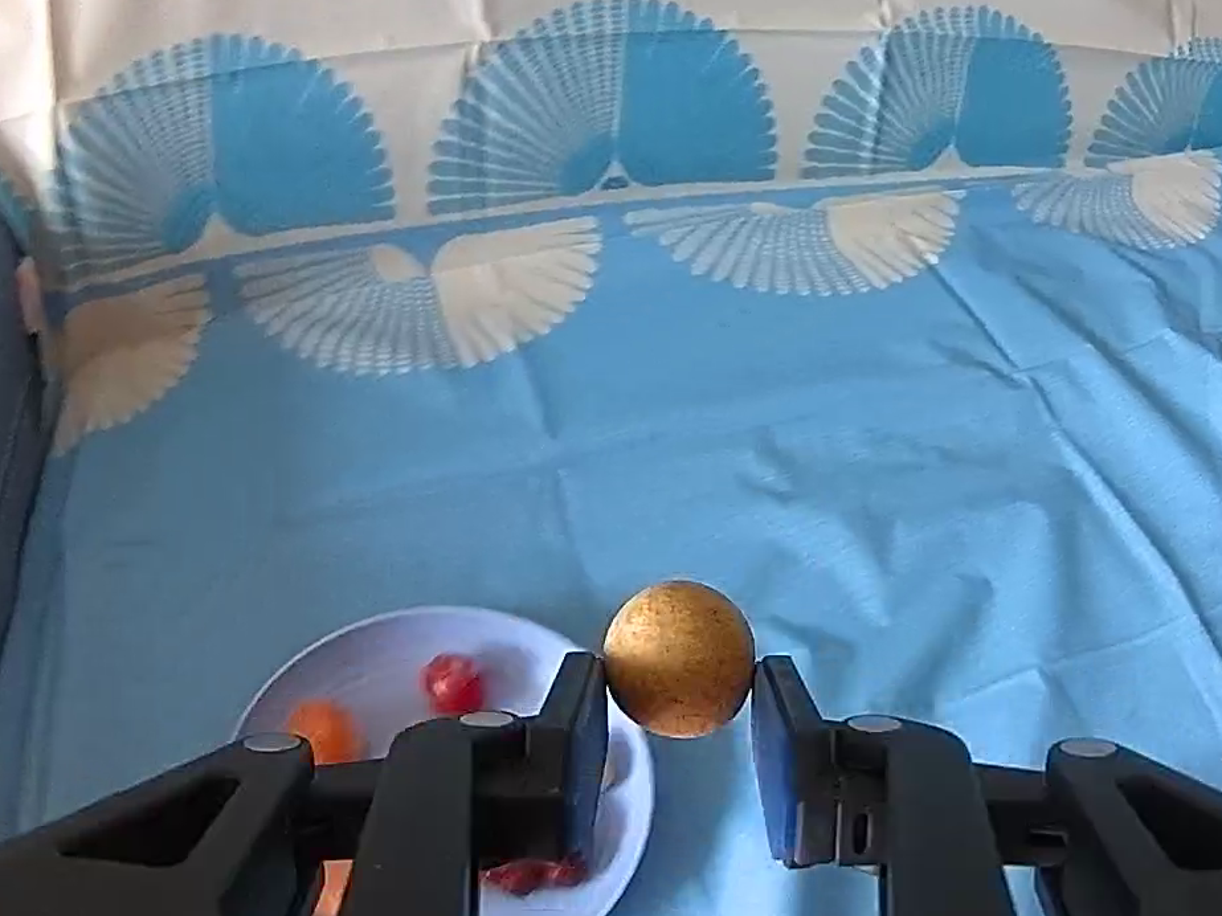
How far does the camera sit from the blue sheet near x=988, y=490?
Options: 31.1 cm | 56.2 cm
56.2 cm
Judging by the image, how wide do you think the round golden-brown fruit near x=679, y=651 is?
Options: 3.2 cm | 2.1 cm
2.1 cm
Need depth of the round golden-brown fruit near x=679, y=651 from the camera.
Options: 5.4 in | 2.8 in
5.4 in
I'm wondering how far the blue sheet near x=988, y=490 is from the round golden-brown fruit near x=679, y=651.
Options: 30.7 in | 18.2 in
18.2 in
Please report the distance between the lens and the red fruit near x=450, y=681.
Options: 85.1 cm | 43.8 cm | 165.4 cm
43.8 cm
